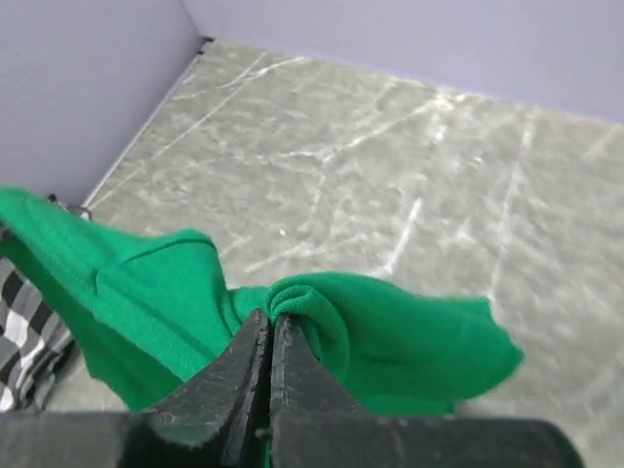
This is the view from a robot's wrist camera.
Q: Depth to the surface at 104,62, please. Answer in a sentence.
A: From the viewpoint of this photo, the surface at 104,62 is 31.3 inches away.
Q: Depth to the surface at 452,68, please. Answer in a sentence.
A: From the viewpoint of this photo, the surface at 452,68 is 26.5 inches away.
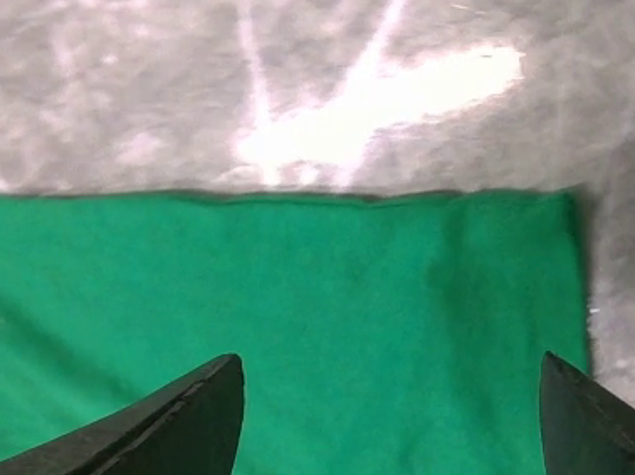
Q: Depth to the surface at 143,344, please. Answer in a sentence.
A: From the viewpoint of this photo, the surface at 143,344 is 10.1 inches away.
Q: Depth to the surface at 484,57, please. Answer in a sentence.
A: From the viewpoint of this photo, the surface at 484,57 is 6.5 inches away.
